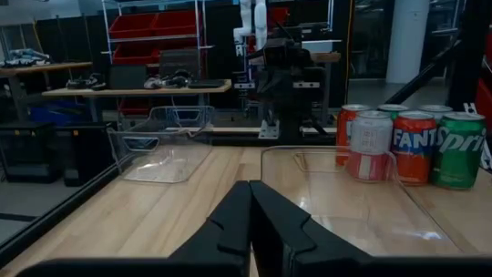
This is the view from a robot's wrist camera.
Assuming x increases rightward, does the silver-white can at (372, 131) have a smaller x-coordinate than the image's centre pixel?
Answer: no
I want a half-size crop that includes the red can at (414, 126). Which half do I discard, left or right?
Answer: left
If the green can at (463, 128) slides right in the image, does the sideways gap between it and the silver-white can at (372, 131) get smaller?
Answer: no
